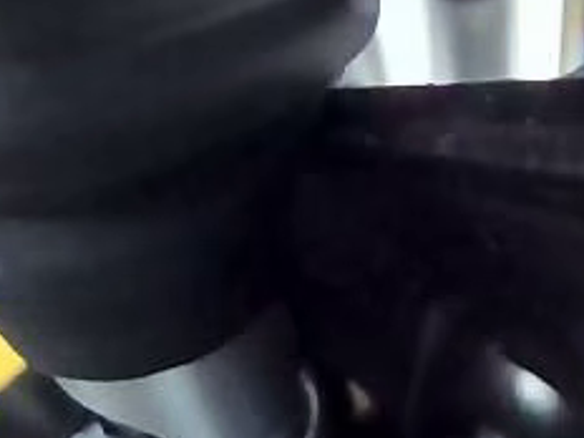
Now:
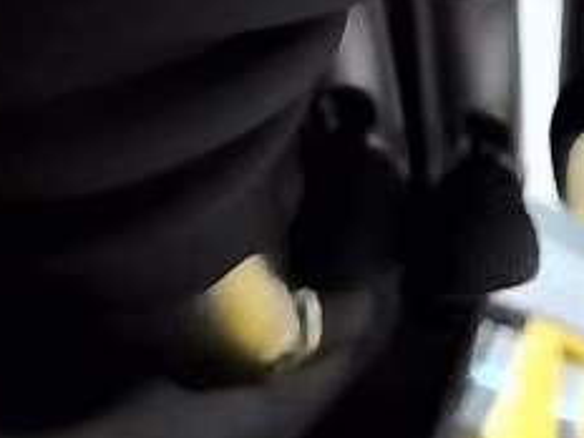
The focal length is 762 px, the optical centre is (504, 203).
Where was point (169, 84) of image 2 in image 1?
on the gripper
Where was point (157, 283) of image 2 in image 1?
on the gripper
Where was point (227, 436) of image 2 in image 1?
moved
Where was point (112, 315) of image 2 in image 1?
on the gripper
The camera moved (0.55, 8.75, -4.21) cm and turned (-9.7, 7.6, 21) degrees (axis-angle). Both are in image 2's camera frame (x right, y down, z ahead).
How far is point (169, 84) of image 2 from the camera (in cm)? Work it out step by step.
Same point in image 1: it moves with the camera, so can't triangulate
Depth: about 5.9 cm
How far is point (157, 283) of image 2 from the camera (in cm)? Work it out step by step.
Same point in image 1: it moves with the camera, so can't triangulate
Depth: about 6.9 cm
